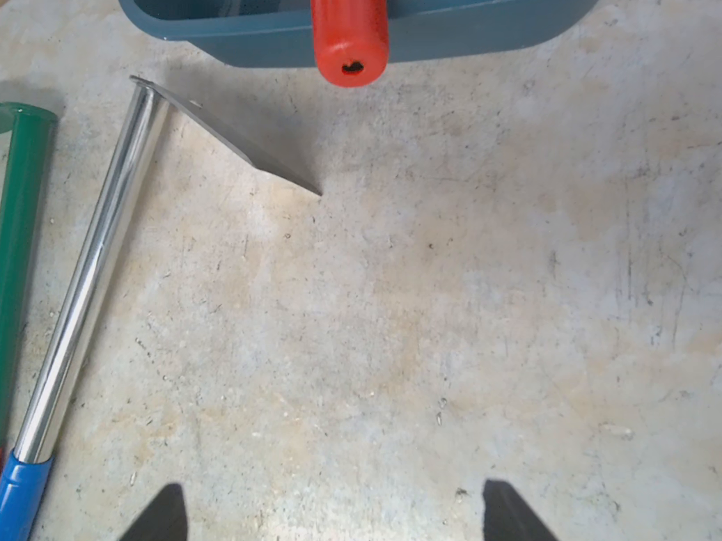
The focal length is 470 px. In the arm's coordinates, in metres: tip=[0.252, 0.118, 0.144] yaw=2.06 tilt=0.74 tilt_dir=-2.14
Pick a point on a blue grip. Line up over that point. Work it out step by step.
Blue grip: at (8, 534)
Spot straight below the gripper: (461, 388)
Gap right in the image ~ -0.283 m
Gap up in the image ~ -0.101 m
Image right, in the arm's axes = (cos(yaw), sin(yaw)) = (cos(2.06), sin(2.06)) = (-0.470, 0.883)
Image up, in the arm's axes = (-sin(yaw), cos(yaw)) = (-0.883, -0.470)
Move = gap right * image right + gap up * image up = -0.283 * (-0.470, 0.883) + (-0.101) * (-0.883, -0.470) = (0.222, -0.202) m
Target = tip + move = (0.252, 0.118) + (0.222, -0.202) = (0.474, -0.084) m
Length of the move = sqrt(0.222**2 + (-0.202)**2) = 0.300 m
Lined up already (within 0.02 m)? 0.300 >= 0.02, so no
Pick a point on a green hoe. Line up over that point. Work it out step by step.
Green hoe: at (5, 251)
Spot straight below the gripper: (461, 388)
Gap right in the image ~ -0.311 m
Gap up in the image ~ 0.068 m
Image right, in the arm's axes = (cos(yaw), sin(yaw)) = (cos(2.06), sin(2.06)) = (-0.470, 0.883)
Image up, in the arm's axes = (-sin(yaw), cos(yaw)) = (-0.883, -0.470)
Move = gap right * image right + gap up * image up = -0.311 * (-0.470, 0.883) + 0.068 * (-0.883, -0.470) = (0.086, -0.307) m
Target = tip + move = (0.252, 0.118) + (0.086, -0.307) = (0.338, -0.189) m
Length of the move = sqrt(0.086**2 + (-0.307)**2) = 0.319 m
Lined up already (within 0.02 m)? 0.319 >= 0.02, so no
